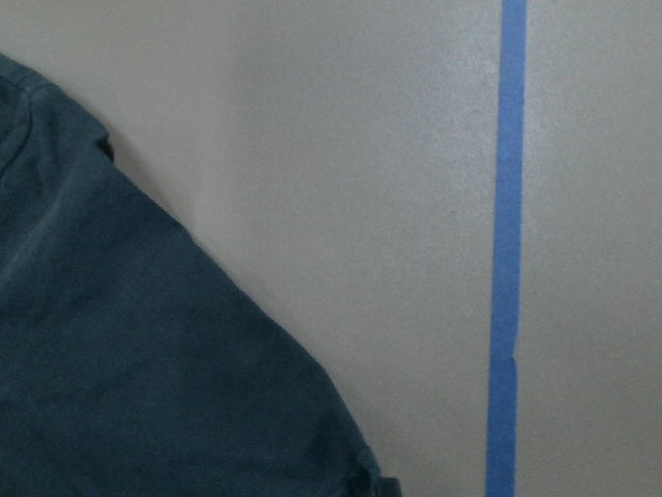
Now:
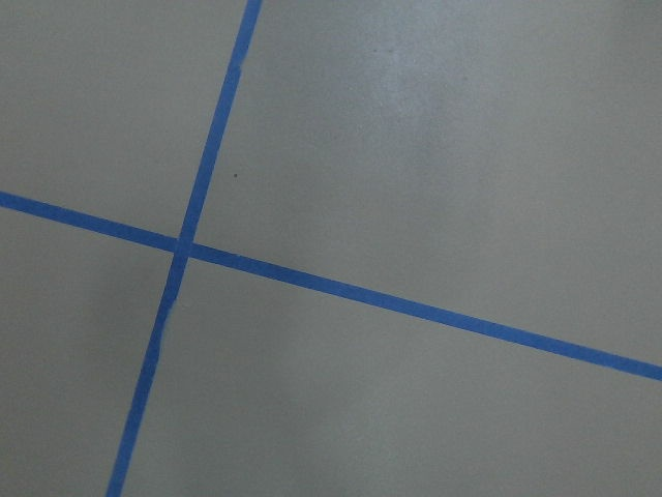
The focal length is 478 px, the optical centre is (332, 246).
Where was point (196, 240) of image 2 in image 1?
out of view
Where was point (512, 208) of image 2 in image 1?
out of view
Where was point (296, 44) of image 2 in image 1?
[603, 295]
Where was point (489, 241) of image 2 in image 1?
out of view
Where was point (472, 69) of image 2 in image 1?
out of view
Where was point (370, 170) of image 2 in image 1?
out of view
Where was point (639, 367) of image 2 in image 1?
out of view
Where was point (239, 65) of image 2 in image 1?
[506, 357]
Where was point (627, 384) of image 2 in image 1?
out of view
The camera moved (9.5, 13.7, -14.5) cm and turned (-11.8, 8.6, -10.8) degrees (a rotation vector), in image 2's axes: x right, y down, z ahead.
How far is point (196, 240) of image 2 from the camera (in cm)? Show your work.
In image 1: out of view, so can't triangulate
Depth: about 32.8 cm
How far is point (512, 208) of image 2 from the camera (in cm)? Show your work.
In image 1: out of view, so can't triangulate
Depth: about 33.7 cm
